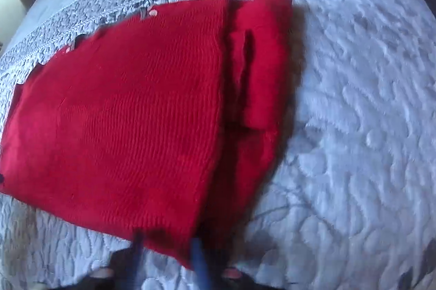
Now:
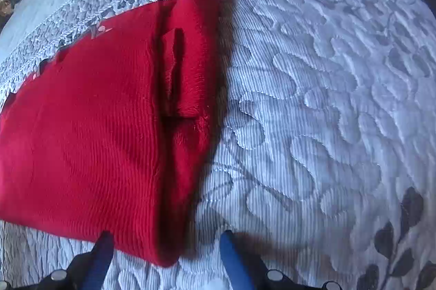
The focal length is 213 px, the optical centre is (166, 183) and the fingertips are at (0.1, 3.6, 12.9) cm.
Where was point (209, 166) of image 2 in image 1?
[267, 186]
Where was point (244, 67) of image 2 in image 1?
[314, 91]
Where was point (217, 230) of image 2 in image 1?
[266, 254]
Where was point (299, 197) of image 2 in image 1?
[350, 234]
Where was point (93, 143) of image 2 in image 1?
[133, 132]
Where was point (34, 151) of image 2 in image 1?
[60, 128]
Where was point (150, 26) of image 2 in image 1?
[215, 21]
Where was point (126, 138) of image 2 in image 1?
[174, 135]
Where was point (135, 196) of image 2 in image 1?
[177, 196]
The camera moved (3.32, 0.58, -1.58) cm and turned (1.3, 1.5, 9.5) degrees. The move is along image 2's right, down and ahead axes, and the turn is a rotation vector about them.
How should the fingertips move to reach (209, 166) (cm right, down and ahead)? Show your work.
Same point in image 1: (267, 186)
Lens distortion: too large to triangulate
Depth ≈ 14.4 cm
Right of the camera = (x - centre x) * depth / focal length = (209 - 166) * 14.4 / 213 = 2.9 cm
Down from the camera = (y - centre y) * depth / focal length = (166 - 183) * 14.4 / 213 = -1.1 cm
Offset = (right, down, depth) - fingertips = (2.9, -1.1, 14.4) - (0.1, 3.6, 12.9) = (2.8, -4.7, 1.5) cm
If I closed now, would that point be between the fingertips? no
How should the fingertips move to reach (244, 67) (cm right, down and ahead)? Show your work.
Same point in image 1: (314, 91)
Lens distortion: too large to triangulate
Depth ≈ 13.8 cm
Right of the camera ≈ 5.9 cm
Down from the camera ≈ -8.9 cm
Offset = (right, down, depth) - fingertips = (5.9, -8.9, 13.8) - (0.1, 3.6, 12.9) = (5.8, -12.5, 0.9) cm
If I closed now, would that point be between the fingertips? no
